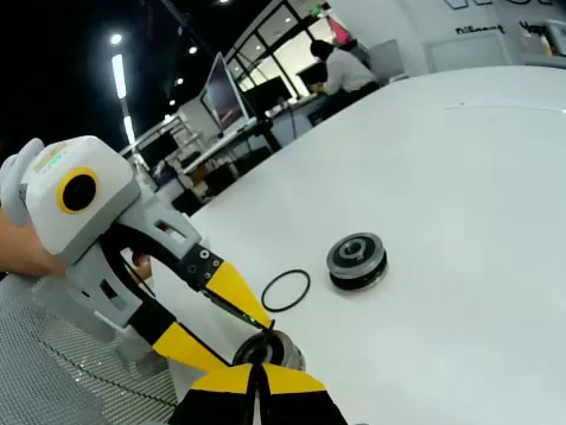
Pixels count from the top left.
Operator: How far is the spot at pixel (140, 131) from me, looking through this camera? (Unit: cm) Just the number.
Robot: 441.0
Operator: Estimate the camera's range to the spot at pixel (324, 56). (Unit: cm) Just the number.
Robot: 183.8
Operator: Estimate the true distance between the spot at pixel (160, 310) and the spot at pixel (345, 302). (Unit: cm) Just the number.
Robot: 11.6
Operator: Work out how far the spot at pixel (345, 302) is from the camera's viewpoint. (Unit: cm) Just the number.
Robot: 15.6
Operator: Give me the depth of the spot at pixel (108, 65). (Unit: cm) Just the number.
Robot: 215.5
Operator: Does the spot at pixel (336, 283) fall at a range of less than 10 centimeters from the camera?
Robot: No
